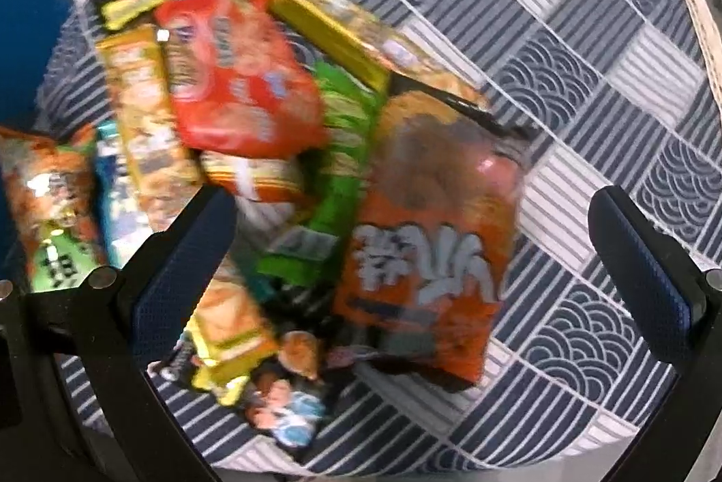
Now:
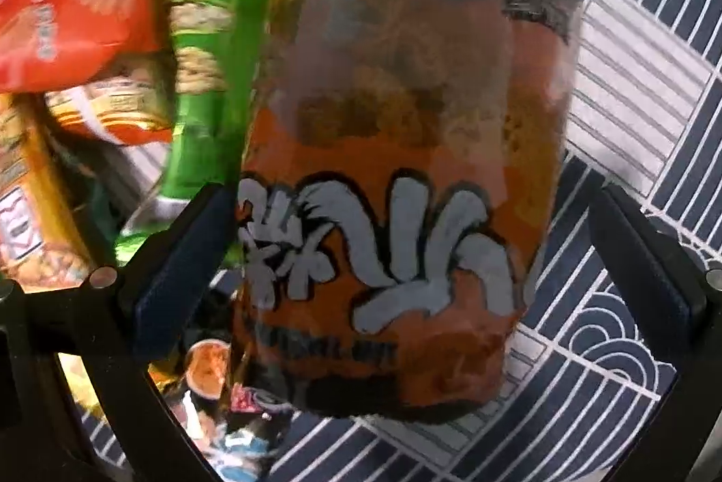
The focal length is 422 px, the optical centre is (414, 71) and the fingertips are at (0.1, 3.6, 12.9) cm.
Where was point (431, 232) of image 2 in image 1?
[456, 253]
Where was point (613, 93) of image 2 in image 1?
[560, 208]
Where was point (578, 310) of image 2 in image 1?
[532, 335]
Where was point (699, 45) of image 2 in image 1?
[619, 182]
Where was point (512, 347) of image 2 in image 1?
[489, 352]
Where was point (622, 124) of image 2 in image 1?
[564, 227]
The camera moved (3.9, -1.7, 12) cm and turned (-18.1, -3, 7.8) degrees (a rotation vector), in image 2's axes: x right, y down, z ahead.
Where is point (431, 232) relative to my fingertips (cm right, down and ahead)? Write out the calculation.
In image 1: (456, 253)
Lens distortion: too large to triangulate
Estimated depth ≈ 9.1 cm
Right of the camera = (x - centre x) · depth / focal length = (431 - 414) · 9.1 / 422 = 0.4 cm
Down from the camera = (y - centre y) · depth / focal length = (232 - 71) · 9.1 / 422 = 3.5 cm
From the fingertips = (right, down, depth) - fingertips = (0.4, 3.5, 9.1) - (0.1, 3.6, 12.9) = (0.3, -0.1, -3.8) cm
Between the fingers? maybe
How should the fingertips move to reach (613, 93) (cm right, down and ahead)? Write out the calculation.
In image 1: (560, 208)
Lens distortion: too large to triangulate
Estimated depth ≈ 16.6 cm
Right of the camera ≈ 8.5 cm
Down from the camera ≈ 1.0 cm
From the fingertips = (right, down, depth) - fingertips = (8.5, 1.0, 16.6) - (0.1, 3.6, 12.9) = (8.4, -2.6, 3.7) cm
Between the fingers? no
